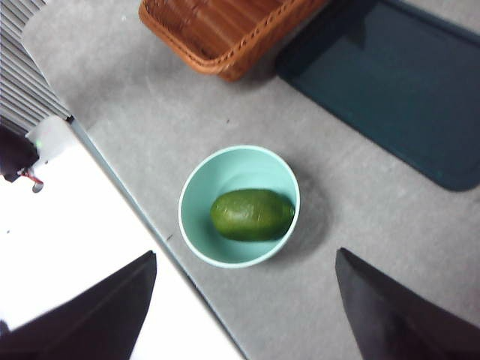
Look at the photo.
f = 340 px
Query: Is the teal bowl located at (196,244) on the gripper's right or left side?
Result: left
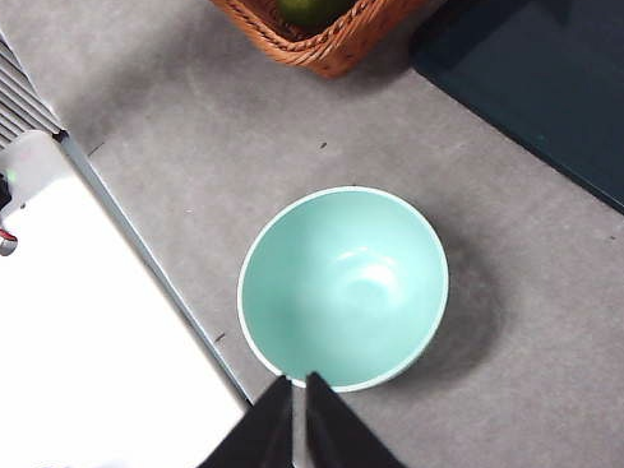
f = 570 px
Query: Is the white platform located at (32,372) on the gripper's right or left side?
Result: left
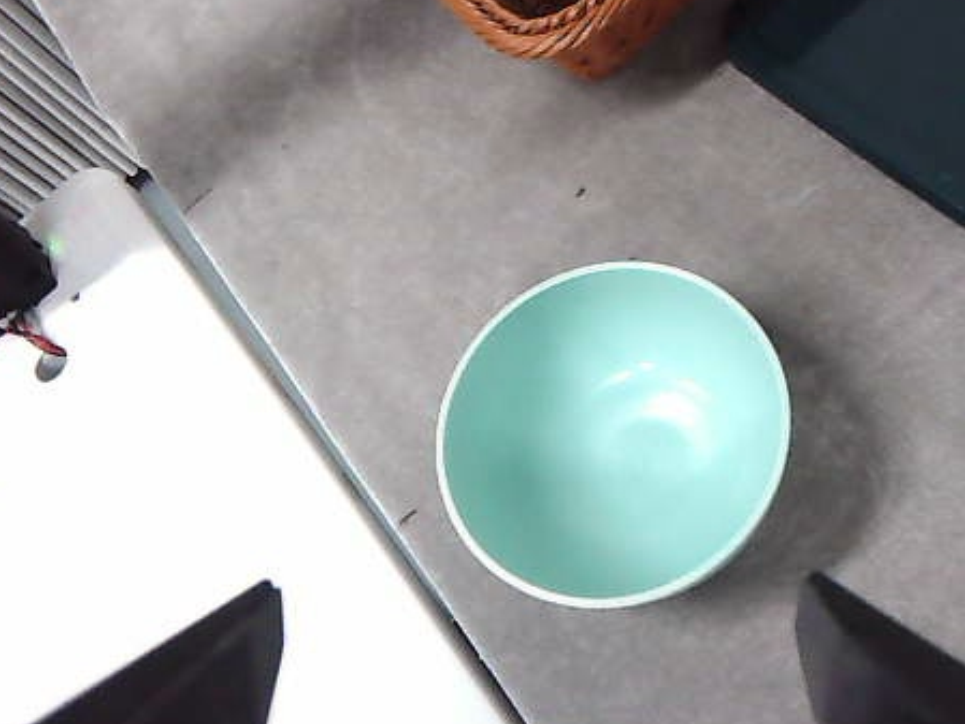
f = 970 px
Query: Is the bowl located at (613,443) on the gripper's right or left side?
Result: right
